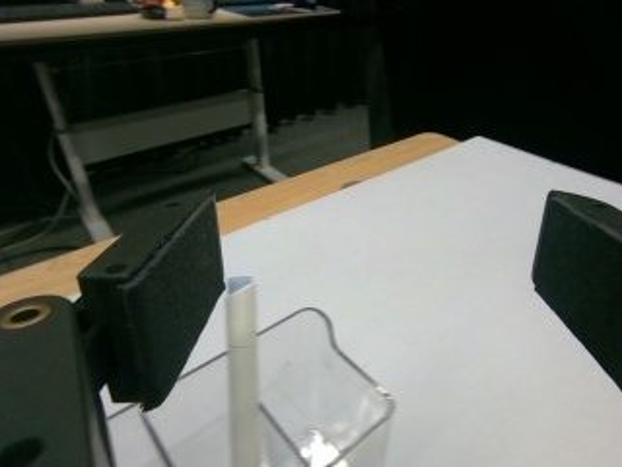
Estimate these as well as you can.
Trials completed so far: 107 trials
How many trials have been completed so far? 107 trials
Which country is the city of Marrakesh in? Marrakesh is in Morocco.
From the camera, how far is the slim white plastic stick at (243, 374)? 6.9 in
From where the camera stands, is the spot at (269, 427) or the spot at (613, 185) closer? the spot at (269, 427)
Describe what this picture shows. A robot gripper is held over a white-topped table, with a clear plastic container and a thin pale upright stick below it and another desk in the background.
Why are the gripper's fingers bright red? The gripper's fingers are actually black, not bright red.
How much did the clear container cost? Can't tell from the photo.
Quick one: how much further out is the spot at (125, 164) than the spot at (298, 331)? 75.0 in
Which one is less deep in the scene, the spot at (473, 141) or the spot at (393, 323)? the spot at (393, 323)
